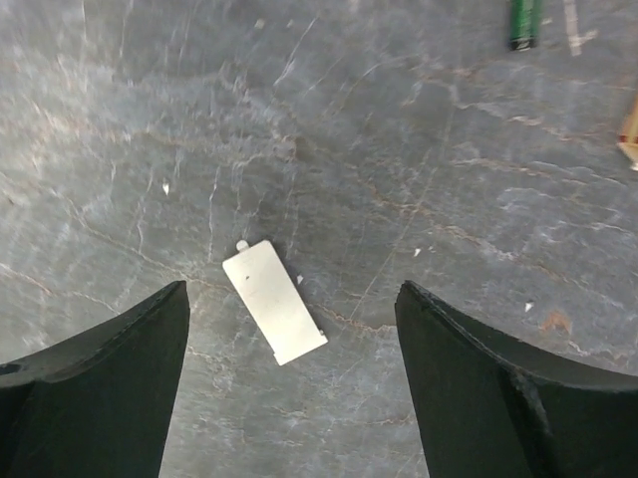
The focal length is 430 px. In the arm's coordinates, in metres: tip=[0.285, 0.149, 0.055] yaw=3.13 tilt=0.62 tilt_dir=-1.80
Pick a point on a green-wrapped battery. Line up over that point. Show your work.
Green-wrapped battery: at (523, 23)
Where the gripper would land: (277, 248)
Offset right in the picture: about 0.102 m
Offset up in the picture: about 0.094 m
Picture right, in the arm's axes = (cos(yaw), sin(yaw)) = (cos(3.13), sin(3.13)) = (-1.000, 0.012)
Picture up, in the arm's axes = (-sin(yaw), cos(yaw)) = (-0.012, -1.000)
Move = offset right * picture right + offset up * picture up = 0.102 * (-1.000, 0.012) + 0.094 * (-0.012, -1.000) = (-0.103, -0.093) m
Goal = tip + move = (0.285, 0.149) + (-0.103, -0.093) = (0.182, 0.056) m
Distance to move = sqrt((-0.103)^2 + (-0.093)^2) = 0.139 m
Lined up already (within 0.02 m)? 0.139 >= 0.02, so no
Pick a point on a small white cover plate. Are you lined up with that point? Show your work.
Small white cover plate: at (273, 302)
Where the gripper would land: (277, 248)
Offset right in the picture: about -0.003 m
Offset up in the picture: about -0.025 m
Picture right, in the arm's axes = (cos(yaw), sin(yaw)) = (cos(3.13), sin(3.13)) = (-1.000, 0.012)
Picture up, in the arm's axes = (-sin(yaw), cos(yaw)) = (-0.012, -1.000)
Move = offset right * picture right + offset up * picture up = -0.003 * (-1.000, 0.012) + (-0.025) * (-0.012, -1.000) = (0.003, 0.025) m
Goal = tip + move = (0.285, 0.149) + (0.003, 0.025) = (0.288, 0.174) m
Distance to move = sqrt(0.003^2 + 0.025^2) = 0.025 m
Lined up (within 0.02 m)? 0.025 >= 0.02, so no
